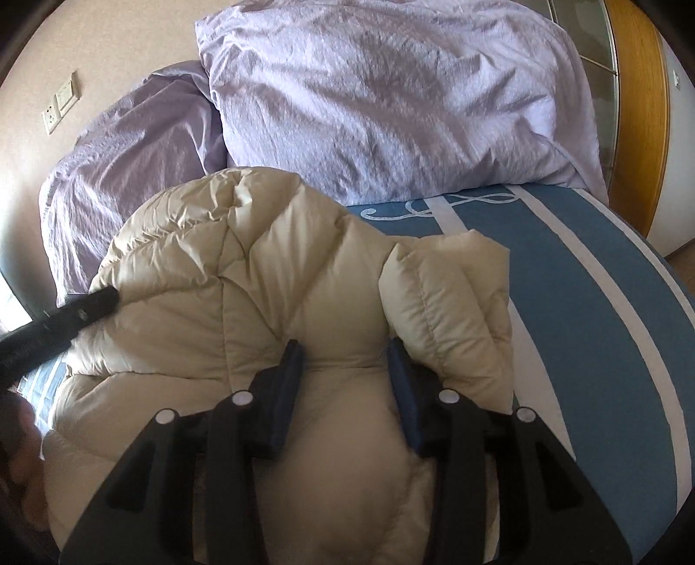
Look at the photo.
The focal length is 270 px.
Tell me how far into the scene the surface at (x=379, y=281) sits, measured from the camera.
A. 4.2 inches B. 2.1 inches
A
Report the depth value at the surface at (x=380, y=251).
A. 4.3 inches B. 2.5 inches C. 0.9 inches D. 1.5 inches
A
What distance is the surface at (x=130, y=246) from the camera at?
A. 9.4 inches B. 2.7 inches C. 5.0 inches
C
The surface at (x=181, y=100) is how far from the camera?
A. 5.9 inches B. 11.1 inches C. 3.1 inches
B
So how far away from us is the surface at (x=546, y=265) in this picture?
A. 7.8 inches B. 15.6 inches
A
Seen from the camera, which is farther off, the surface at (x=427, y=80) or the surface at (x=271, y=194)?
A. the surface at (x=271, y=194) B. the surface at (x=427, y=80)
B
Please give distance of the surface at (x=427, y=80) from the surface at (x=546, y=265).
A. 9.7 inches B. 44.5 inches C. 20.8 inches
A
